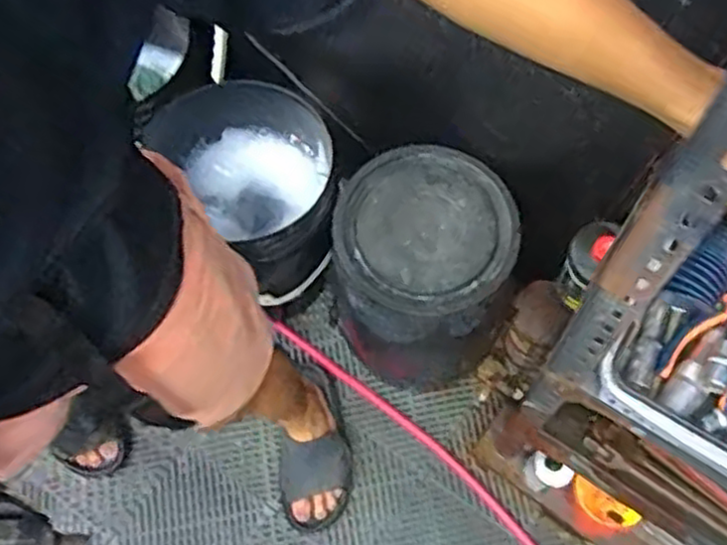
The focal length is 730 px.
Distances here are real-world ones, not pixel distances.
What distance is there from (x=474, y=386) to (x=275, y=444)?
14.78 inches

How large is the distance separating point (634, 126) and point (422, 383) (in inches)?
27.94

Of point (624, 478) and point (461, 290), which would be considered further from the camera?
point (461, 290)

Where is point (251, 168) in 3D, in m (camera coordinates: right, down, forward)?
(-0.189, -0.180, 1.267)

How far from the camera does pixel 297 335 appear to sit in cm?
138.4

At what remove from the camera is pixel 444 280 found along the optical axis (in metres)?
1.01

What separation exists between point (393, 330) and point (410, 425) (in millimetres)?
345

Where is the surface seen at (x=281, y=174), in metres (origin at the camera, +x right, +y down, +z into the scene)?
(-0.138, -0.169, 1.263)

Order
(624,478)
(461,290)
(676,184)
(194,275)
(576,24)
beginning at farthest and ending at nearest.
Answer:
1. (461,290)
2. (624,478)
3. (194,275)
4. (576,24)
5. (676,184)

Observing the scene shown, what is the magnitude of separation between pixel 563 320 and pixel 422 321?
22.9 cm

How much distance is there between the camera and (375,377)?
135.5cm

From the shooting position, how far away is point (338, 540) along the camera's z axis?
1274 mm

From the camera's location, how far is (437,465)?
1301 mm

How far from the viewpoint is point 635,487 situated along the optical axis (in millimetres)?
874

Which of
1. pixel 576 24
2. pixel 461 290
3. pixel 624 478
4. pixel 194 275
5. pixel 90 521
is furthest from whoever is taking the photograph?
pixel 90 521

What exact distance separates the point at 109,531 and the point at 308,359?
0.44 m

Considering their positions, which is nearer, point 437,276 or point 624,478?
point 624,478

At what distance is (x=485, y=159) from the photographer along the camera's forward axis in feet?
3.46

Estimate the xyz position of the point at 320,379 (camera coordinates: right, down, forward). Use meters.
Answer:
(-0.075, 0.194, 1.328)

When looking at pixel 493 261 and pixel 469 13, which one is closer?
pixel 469 13

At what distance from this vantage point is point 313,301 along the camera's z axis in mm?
1414

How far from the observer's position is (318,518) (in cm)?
125.9

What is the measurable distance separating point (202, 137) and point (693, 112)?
0.99m
